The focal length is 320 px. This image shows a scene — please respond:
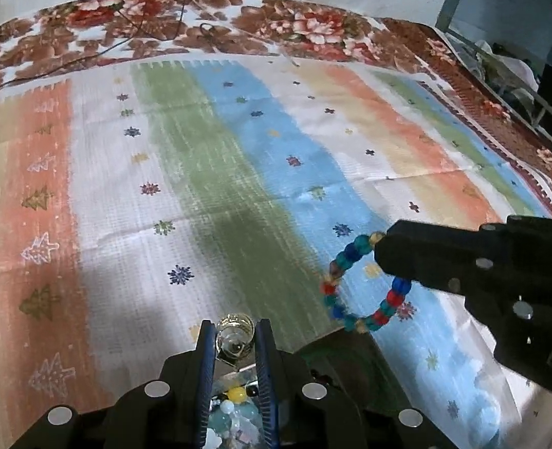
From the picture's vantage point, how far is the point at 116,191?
0.318 meters

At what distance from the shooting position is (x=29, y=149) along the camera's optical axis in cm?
32.7

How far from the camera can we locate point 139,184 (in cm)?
33.2

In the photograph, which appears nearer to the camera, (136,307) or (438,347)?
(136,307)

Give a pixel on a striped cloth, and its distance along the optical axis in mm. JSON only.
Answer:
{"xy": [230, 172], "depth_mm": 379}

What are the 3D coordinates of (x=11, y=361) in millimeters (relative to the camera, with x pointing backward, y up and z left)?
(-170, -108, 213)

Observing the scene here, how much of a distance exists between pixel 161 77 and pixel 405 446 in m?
0.596

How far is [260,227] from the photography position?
1.097 ft

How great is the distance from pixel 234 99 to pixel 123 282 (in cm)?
36.6

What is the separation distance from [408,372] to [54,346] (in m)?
0.314

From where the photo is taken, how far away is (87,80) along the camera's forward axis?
462 millimetres

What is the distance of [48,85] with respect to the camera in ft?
1.424

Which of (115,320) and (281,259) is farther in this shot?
(281,259)

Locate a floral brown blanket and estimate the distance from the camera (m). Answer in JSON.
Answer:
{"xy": [281, 23], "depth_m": 0.807}

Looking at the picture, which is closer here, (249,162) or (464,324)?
(464,324)

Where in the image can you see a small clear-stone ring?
[236,330]

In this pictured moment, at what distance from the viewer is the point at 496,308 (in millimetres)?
79

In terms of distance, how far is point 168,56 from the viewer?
570 millimetres

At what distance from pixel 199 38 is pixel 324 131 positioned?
45.2 cm

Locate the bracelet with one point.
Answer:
(353, 285)

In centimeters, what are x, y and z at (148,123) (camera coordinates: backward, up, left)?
(-41.0, 14.8, 17.8)
